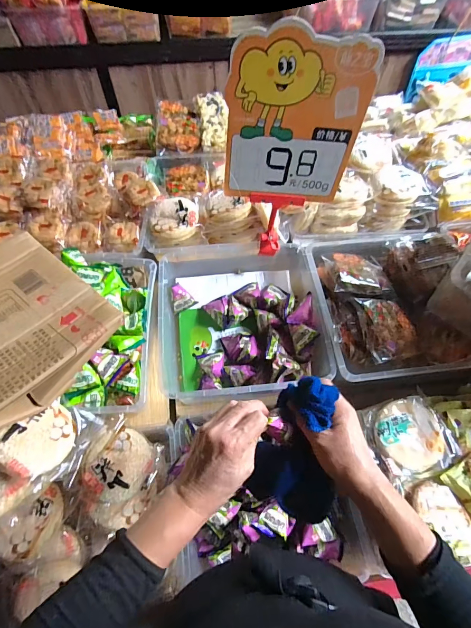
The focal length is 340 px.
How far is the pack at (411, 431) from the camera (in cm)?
55.7
